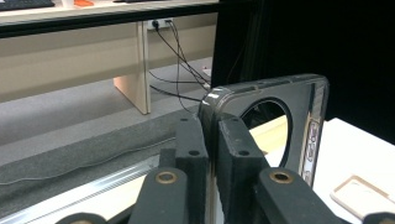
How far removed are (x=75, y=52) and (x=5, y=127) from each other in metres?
0.802

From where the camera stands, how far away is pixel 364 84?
114.0 cm

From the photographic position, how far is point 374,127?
115.7cm

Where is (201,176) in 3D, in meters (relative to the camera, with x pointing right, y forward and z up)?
(0.001, 0.080, -0.019)

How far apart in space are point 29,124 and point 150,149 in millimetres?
893

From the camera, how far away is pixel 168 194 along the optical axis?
0.063m

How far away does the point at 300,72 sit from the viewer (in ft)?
4.510

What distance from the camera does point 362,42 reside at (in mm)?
1102

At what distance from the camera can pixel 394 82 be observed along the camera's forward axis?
1.049 meters

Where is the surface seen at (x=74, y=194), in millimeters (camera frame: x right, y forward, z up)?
(-609, 1288, -410)

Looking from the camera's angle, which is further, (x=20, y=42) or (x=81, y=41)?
(x=81, y=41)

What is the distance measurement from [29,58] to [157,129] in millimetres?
840

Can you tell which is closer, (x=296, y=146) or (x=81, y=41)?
(x=296, y=146)

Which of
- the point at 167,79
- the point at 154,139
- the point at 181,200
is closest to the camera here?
the point at 181,200

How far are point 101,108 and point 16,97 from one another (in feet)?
2.117

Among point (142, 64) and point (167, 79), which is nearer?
point (142, 64)

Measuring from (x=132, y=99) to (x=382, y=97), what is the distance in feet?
5.044

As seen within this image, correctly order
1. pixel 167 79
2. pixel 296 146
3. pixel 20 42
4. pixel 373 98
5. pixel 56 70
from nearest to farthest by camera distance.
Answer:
pixel 296 146, pixel 373 98, pixel 20 42, pixel 56 70, pixel 167 79

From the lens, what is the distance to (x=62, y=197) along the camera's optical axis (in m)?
1.270

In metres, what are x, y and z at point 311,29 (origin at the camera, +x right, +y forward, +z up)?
(0.523, 1.260, 0.380)

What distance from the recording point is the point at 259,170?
77mm

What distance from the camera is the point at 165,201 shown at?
61 millimetres
